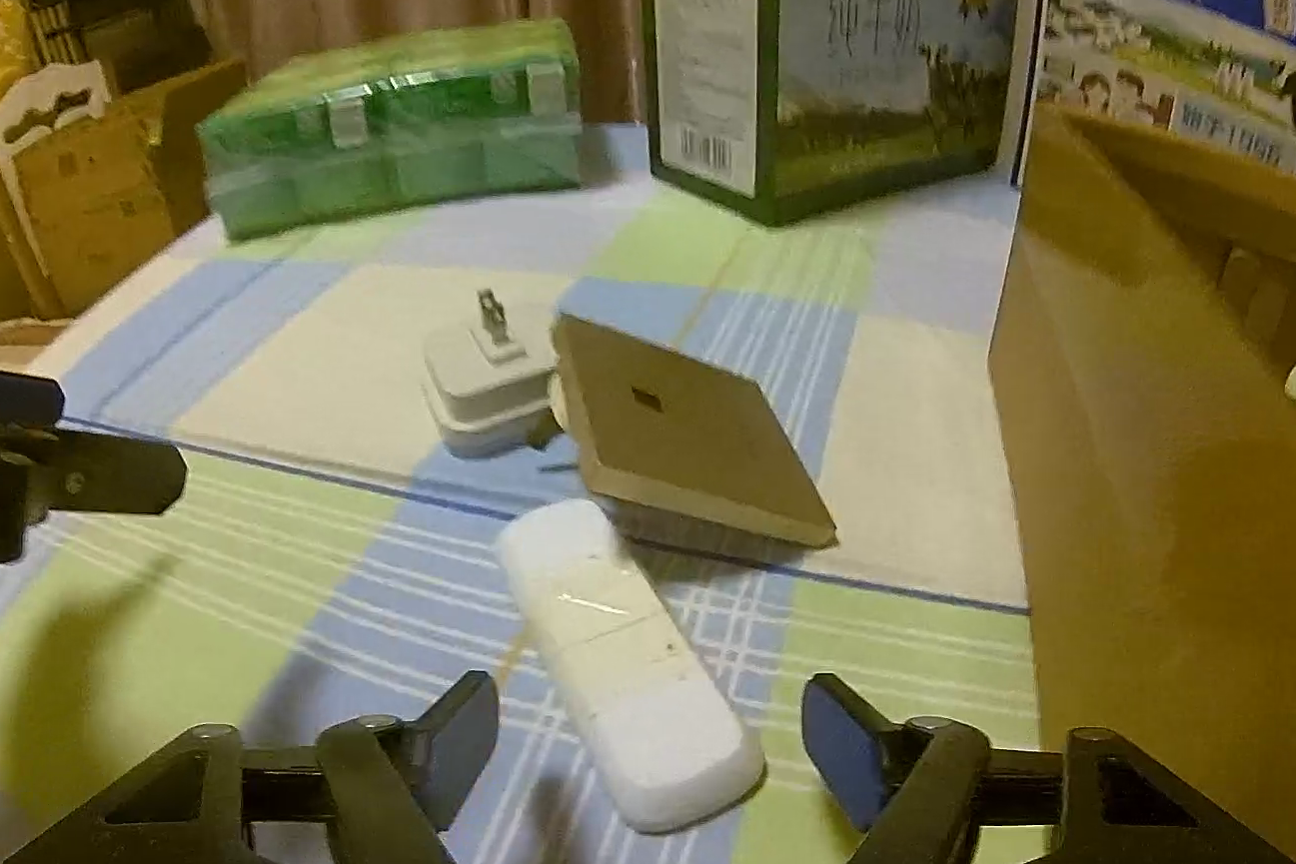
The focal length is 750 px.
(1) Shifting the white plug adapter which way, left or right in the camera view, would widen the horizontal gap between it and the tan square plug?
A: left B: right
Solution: A
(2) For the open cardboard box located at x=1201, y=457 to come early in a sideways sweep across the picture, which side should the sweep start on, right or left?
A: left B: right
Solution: B
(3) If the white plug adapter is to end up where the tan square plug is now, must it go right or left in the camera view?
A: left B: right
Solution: B
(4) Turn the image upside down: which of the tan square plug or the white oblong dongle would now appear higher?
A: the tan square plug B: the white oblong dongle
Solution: B
